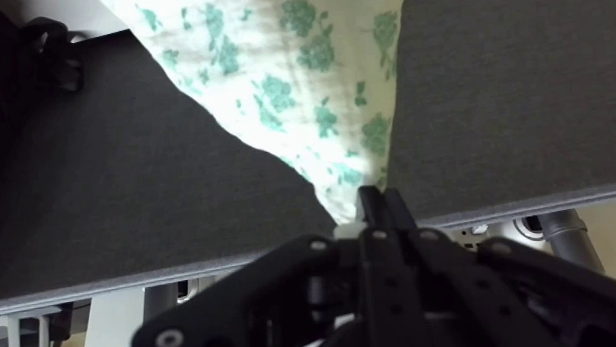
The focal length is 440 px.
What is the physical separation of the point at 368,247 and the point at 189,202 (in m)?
0.449

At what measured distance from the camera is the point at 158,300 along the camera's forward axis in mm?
710

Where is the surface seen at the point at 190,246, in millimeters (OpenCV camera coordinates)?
(-137, 84, 511)

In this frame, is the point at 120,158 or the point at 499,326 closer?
the point at 499,326

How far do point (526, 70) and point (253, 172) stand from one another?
360 mm

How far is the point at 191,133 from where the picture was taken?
1.948 feet

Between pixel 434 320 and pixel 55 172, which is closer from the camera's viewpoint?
pixel 434 320

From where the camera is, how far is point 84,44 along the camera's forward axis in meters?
0.703

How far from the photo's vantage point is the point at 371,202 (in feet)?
0.505

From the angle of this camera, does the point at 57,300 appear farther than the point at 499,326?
Yes

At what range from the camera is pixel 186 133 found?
1.956ft

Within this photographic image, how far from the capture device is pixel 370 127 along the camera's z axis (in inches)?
6.67

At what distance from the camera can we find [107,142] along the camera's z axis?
613 millimetres

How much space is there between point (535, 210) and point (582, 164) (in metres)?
0.071

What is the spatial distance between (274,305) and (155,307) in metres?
0.673

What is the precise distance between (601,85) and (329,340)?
56.3 centimetres

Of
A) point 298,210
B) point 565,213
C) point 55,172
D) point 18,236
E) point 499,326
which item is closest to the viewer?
point 499,326

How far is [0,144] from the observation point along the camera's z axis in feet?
1.821

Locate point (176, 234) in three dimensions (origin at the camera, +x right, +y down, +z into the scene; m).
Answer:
(-0.157, 0.073, 0.521)

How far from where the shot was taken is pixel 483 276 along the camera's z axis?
10.3 cm

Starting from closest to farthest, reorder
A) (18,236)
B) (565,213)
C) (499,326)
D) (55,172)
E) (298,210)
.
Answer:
(499,326) → (298,210) → (18,236) → (55,172) → (565,213)

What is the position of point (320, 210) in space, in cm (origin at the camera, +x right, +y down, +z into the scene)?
(1.5, 4.2, 50.6)

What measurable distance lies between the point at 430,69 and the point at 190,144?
33.0 cm
